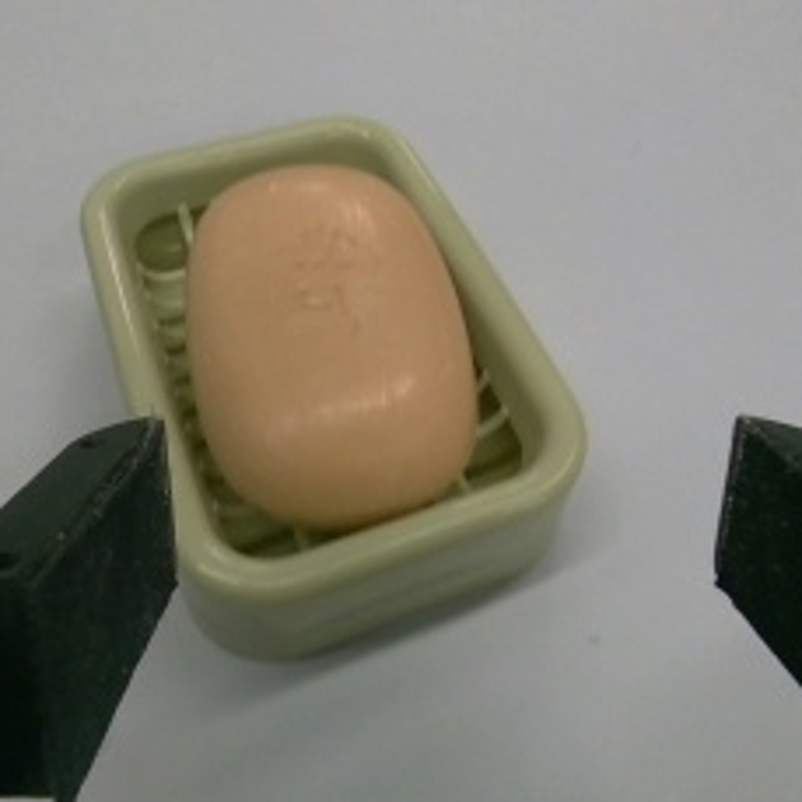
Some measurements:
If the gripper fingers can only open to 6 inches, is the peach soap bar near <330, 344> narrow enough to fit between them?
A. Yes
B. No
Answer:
A
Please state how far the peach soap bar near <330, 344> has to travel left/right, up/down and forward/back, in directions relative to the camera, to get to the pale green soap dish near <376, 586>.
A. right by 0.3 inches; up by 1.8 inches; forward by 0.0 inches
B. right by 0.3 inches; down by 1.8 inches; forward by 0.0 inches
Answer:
B
